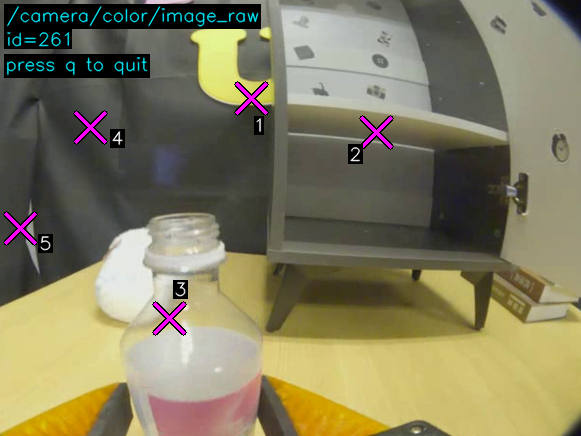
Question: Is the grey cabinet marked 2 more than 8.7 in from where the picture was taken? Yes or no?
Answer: Yes

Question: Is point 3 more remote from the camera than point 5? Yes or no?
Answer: No

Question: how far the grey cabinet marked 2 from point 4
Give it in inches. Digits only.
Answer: 34.0

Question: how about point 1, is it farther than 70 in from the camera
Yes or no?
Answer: No

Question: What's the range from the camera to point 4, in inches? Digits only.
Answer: 31.7

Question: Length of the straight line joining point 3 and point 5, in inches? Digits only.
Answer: 41.2

